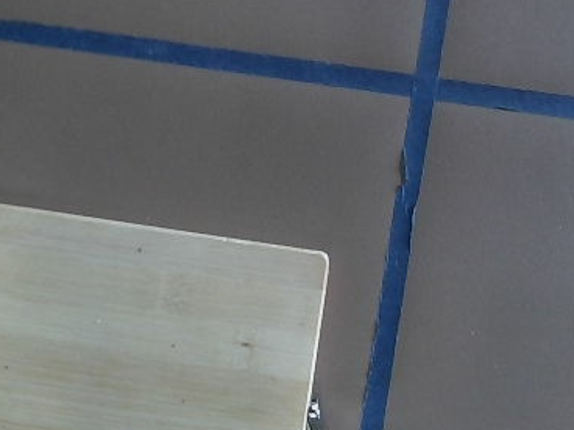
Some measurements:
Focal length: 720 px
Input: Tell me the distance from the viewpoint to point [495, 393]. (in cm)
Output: 31.4 cm
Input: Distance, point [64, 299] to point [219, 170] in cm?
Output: 8.8 cm
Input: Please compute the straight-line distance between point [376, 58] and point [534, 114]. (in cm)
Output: 7.4 cm
